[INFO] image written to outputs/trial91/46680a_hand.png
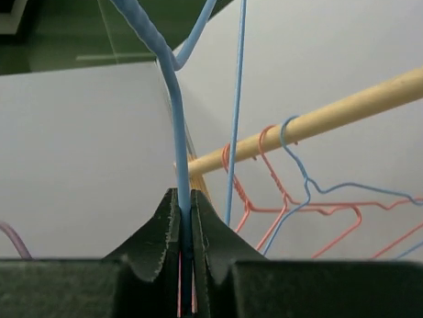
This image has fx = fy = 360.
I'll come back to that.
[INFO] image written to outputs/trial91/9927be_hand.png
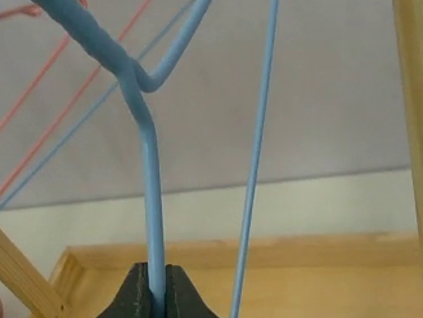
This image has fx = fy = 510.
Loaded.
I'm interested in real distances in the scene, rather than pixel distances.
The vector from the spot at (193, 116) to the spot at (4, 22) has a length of 31.7 cm.
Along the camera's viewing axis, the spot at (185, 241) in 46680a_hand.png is 11.8 cm out.
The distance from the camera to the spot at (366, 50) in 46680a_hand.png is 66.4 cm.
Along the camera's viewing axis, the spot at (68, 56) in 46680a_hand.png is 264.7 cm out.
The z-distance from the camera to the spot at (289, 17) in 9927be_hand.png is 66.4 cm.
